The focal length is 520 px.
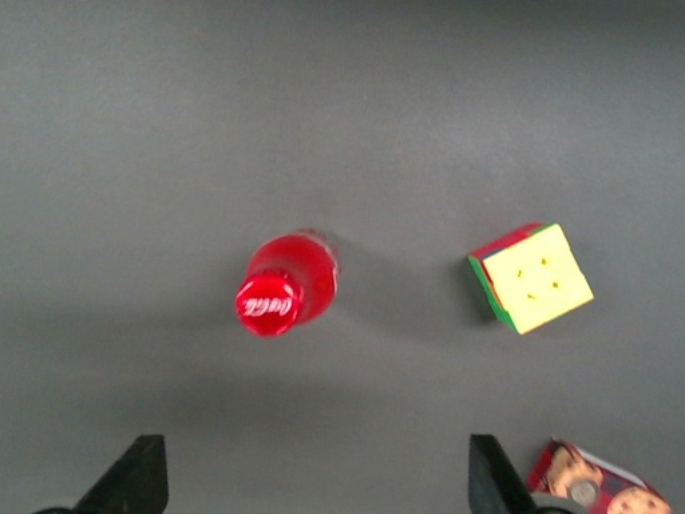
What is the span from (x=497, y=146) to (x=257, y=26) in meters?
0.200

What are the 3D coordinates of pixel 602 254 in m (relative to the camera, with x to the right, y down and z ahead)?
(0.200, -0.002, 0.393)

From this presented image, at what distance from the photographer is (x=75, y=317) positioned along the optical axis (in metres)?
0.410

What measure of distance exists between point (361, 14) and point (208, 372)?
0.300 metres

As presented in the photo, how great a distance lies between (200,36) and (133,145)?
0.096m

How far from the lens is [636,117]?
15.07 inches

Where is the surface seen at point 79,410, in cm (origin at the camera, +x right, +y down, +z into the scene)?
(-21.5, 12.6, 41.8)

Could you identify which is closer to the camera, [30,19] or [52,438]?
[30,19]

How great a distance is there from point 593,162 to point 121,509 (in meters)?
0.384

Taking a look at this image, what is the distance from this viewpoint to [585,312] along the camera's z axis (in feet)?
1.305

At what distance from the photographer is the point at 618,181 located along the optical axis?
0.387m

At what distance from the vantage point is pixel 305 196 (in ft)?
1.298

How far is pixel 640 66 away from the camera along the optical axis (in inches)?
14.93

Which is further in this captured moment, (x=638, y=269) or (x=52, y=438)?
(x=52, y=438)

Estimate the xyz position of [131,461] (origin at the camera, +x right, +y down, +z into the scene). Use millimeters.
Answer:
(-51, 49, 123)

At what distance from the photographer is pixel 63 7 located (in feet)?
1.272

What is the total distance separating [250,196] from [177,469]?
0.232 metres

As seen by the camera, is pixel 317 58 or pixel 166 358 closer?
pixel 317 58

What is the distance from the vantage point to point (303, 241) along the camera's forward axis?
0.286 metres

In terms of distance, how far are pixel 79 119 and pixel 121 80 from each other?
0.145 feet

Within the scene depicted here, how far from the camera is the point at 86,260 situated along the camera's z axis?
406mm
